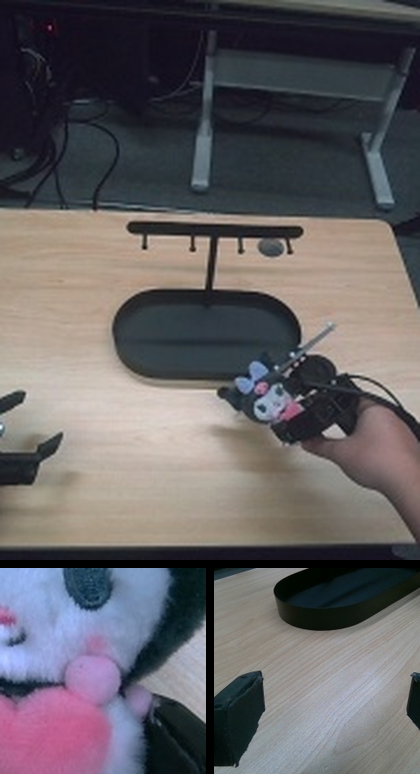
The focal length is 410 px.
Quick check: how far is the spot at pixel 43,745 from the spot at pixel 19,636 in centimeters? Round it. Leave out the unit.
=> 2
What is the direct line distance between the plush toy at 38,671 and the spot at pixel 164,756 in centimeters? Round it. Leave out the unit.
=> 3
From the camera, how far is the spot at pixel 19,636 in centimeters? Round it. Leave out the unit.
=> 7
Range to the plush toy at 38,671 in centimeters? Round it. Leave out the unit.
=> 7
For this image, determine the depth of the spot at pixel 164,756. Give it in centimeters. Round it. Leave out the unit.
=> 9
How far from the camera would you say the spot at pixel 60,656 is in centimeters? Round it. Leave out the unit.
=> 7
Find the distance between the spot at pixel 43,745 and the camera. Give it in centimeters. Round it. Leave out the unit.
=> 7
